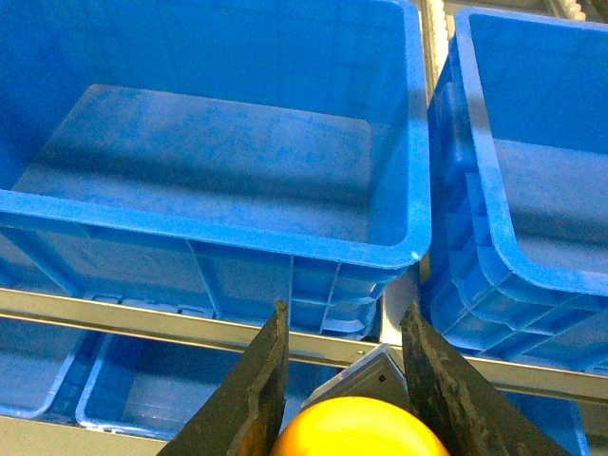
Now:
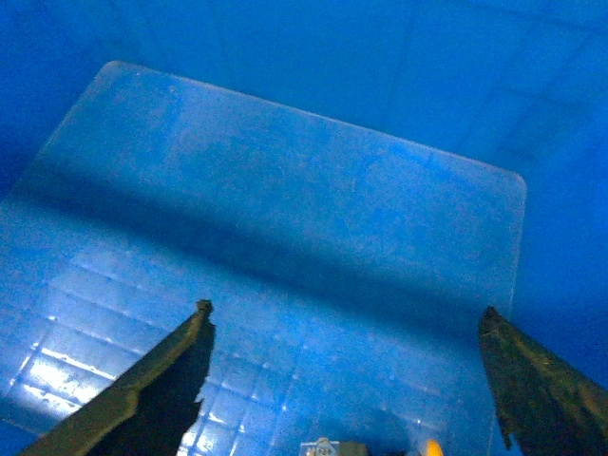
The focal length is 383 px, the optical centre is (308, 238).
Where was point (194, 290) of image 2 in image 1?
[171, 201]
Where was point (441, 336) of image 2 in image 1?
[329, 204]
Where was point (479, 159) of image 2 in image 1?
[339, 114]
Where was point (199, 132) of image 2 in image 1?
[161, 118]
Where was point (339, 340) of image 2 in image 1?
[268, 215]
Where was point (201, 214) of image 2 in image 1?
[169, 162]
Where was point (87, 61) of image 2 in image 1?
[78, 83]
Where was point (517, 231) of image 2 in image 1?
[366, 148]
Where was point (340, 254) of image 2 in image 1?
[262, 172]
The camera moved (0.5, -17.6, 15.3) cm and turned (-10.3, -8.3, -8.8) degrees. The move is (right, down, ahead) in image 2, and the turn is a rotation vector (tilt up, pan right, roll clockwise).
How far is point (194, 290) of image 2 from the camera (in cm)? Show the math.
Same point in image 1: (171, 201)
Lens distortion: small
Corrected for the turn = (171, 201) rotated by (10.3, 8.3, 8.8) degrees = (239, 116)
Disparity in y = 116 - 290 = -174 px
Pixels from centre = 116 - 238 = -122 px
Depth = (focal length * move down - pixels from centre * move ahead) / disparity = (383 * (-17.6) - (-122) * 15.3) / (-174) = (-6740.8 - (-1866.6)) / (-174) = -4874.2 / (-174) = 28.0 cm
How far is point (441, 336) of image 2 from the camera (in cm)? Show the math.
Same point in image 1: (329, 204)
Lens distortion: small
Corrected for the turn = (329, 204) rotated by (10.3, 8.3, 8.8) degrees = (398, 140)
Disparity in y = 140 - 336 = -196 px
Pixels from centre = 140 - 238 = -98 px
Depth = (focal length * move down - pixels from centre * move ahead) / disparity = (383 * (-17.6) - (-98) * 15.3) / (-196) = (-6740.8 - (-1499.4)) / (-196) = -5241.4 / (-196) = 26.7 cm
